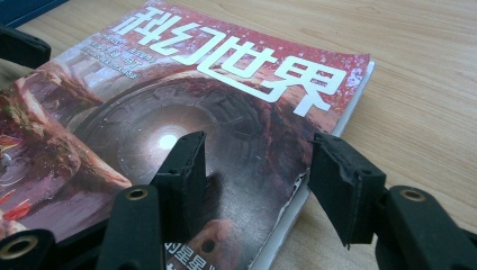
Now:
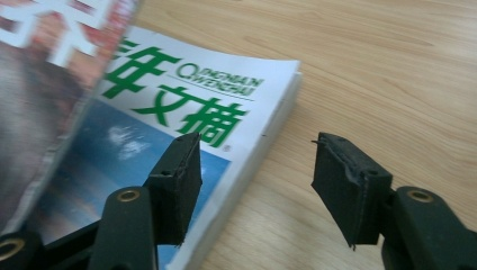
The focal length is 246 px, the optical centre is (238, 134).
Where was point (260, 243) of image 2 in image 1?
hidden
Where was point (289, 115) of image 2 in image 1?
[357, 105]
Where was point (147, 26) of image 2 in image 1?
hidden
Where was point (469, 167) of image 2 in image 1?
out of view
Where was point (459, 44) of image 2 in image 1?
out of view
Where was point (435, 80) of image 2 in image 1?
out of view
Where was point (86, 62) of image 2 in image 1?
moved
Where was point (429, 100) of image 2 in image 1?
out of view
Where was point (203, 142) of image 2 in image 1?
hidden
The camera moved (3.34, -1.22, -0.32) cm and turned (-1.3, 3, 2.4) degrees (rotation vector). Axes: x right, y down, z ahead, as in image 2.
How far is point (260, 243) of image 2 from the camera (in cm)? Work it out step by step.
Match in image 1: hidden, so can't triangulate
Depth by eye ≈ 12.2 cm
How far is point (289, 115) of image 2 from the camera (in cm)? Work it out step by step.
Match in image 1: (357, 105)
Lens distortion: small
Corrected for the turn = (357, 105) rotated by (1.3, -3, -2.4) degrees = (340, 95)
Shift in x = 340 - 289 = 51 px
Pixels from centre = 340 - 238 = 102 px
Depth = (focal length * move right - pixels from centre * move ahead) / shift = (246 * 3.34 - 102 * (-0.32)) / 51 = (821.64 - (-32.64)) / 51 = 854.28 / 51 = 16.8 cm
